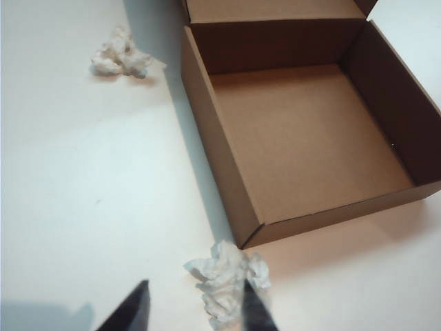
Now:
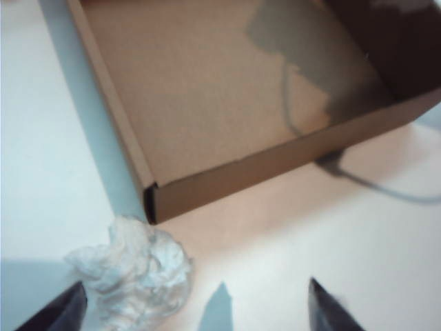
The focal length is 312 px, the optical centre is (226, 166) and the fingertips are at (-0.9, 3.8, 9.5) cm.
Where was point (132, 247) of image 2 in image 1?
[232, 262]
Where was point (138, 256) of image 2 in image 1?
[237, 268]
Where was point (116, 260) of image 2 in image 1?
[222, 269]
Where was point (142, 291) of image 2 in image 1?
[238, 291]
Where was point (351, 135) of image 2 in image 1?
[381, 204]
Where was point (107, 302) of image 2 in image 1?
[215, 296]
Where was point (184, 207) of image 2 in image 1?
[263, 240]
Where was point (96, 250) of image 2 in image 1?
[208, 261]
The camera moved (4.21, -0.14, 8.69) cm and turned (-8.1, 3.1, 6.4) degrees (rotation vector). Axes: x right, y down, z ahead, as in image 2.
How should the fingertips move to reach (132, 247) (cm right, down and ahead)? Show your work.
Same point in image 1: (232, 262)
Lens distortion: small
With the camera's turn undone = (232, 262) rotated by (8.1, -3.1, -6.4) degrees = (223, 215)
Disparity in x = 223 - 132 = 91 px
Pixels from centre = 223 - 226 = -3 px
Depth = (focal length * move right - pixels from centre * move ahead) / disparity = (312 * 4.21 - (-3) * 8.69) / 91 = (1313.52 - (-26.07)) / 91 = 1339.59 / 91 = 14.7 cm
Right of the camera = (x - centre x) * depth / focal length = (132 - 226) * 14.7 / 312 = -4.4 cm
Down from the camera = (y - centre y) * depth / focal length = (247 - 166) * 14.7 / 312 = 3.8 cm
Offset = (right, down, depth) - fingertips = (-4.4, 3.8, 14.7) - (-0.9, 3.8, 9.5) = (-3.5, 0.0, 5.2) cm
Between the fingers? no
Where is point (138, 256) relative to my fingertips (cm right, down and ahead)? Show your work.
Same point in image 1: (237, 268)
Lens distortion: small
With the camera's turn undone = (237, 268) rotated by (8.1, -3.1, -6.4) degrees = (229, 220)
Disparity in x = 229 - 138 = 91 px
Pixels from centre = 229 - 226 = 3 px
Depth = (focal length * move right - pixels from centre * move ahead) / disparity = (312 * 4.21 - 3 * 8.69) / 91 = (1313.52 - 26.07) / 91 = 1287.45 / 91 = 14.1 cm
Right of the camera = (x - centre x) * depth / focal length = (138 - 226) * 14.1 / 312 = -4.0 cm
Down from the camera = (y - centre y) * depth / focal length = (256 - 166) * 14.1 / 312 = 4.1 cm
Offset = (right, down, depth) - fingertips = (-4.0, 4.1, 14.1) - (-0.9, 3.8, 9.5) = (-3.1, 0.3, 4.6) cm
Between the fingers? no
